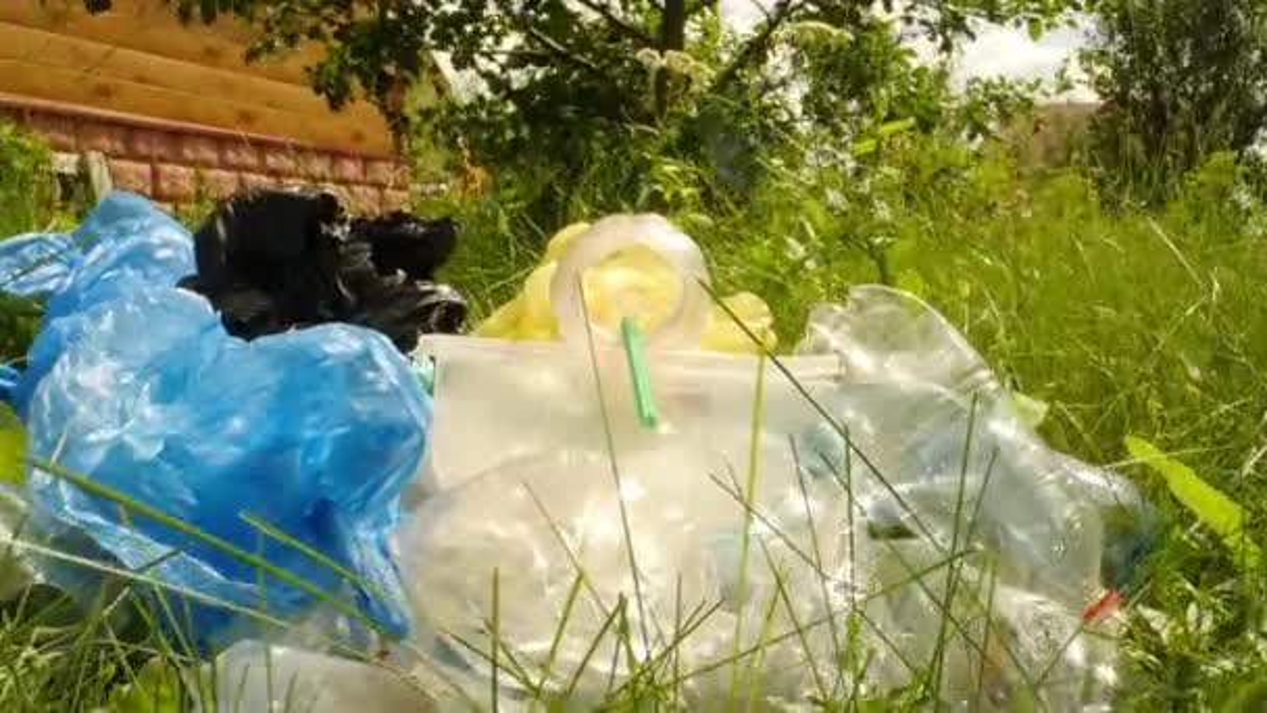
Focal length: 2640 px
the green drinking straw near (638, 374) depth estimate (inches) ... 58
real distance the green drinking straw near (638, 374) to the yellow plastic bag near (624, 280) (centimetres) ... 13
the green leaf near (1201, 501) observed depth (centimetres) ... 141
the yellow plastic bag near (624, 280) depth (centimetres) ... 159
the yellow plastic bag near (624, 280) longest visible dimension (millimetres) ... 185
